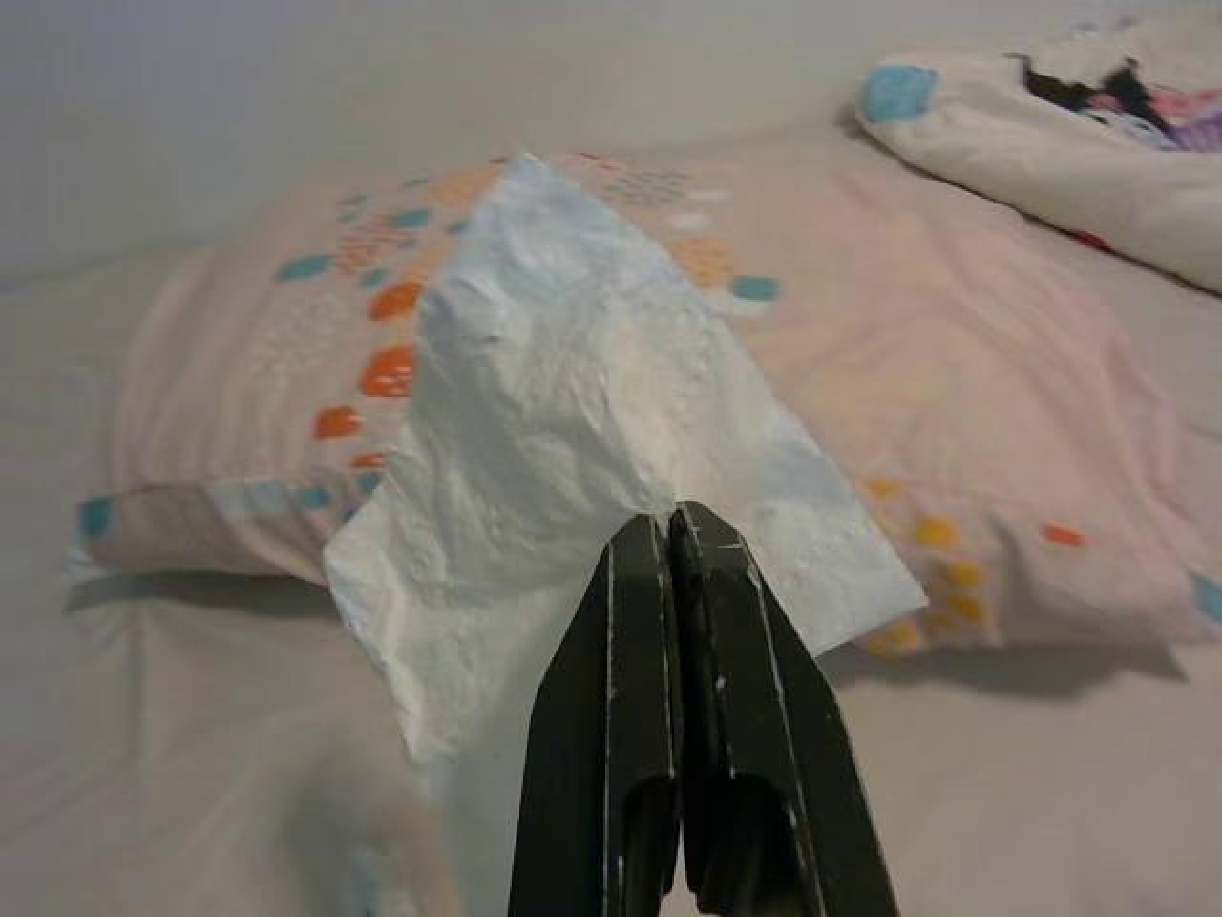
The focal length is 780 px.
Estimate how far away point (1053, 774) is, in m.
0.386
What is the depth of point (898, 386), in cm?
36.3
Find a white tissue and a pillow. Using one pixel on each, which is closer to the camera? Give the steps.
White tissue: pixel (587, 400), depth ≈ 12.7 cm
Pillow: pixel (990, 411), depth ≈ 36.2 cm
Depths: 12.7 < 36.2
Closer: white tissue
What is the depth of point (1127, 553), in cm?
34.2
